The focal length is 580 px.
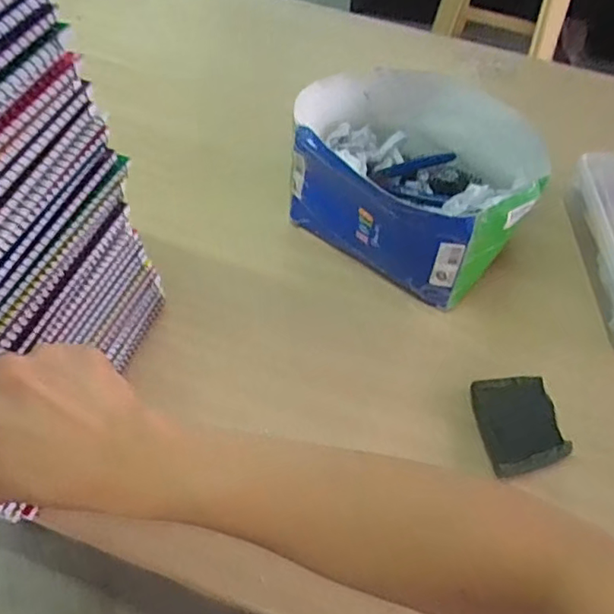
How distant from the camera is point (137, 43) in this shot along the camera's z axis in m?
0.931

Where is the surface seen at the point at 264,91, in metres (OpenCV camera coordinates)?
(-0.065, -0.325, 0.877)

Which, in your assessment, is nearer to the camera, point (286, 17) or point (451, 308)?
point (451, 308)

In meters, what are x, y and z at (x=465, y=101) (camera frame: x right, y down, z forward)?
(0.178, -0.231, 0.655)

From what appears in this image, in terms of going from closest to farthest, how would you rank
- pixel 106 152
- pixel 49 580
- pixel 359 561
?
pixel 359 561, pixel 106 152, pixel 49 580

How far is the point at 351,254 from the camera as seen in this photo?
67.0 cm

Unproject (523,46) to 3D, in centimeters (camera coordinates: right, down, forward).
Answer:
(74.5, -89.3, 199.8)

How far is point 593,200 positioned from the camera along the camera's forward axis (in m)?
0.663

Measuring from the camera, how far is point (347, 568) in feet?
0.883

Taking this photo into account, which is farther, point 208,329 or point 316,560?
point 208,329

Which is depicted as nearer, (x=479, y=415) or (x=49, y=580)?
(x=479, y=415)

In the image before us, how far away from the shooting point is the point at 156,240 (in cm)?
69.5

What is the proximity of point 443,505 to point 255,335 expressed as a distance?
1.285 ft

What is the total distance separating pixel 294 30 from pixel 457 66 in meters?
0.279

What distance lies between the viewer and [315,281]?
26.65 inches

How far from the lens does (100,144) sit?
41.2 cm

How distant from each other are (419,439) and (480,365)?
10.9cm

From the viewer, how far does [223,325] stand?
2.098 feet

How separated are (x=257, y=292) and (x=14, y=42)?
1.262ft

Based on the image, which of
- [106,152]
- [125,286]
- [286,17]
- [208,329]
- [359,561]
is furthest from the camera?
[286,17]

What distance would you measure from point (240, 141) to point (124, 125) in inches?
6.21

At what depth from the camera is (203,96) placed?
0.863 meters
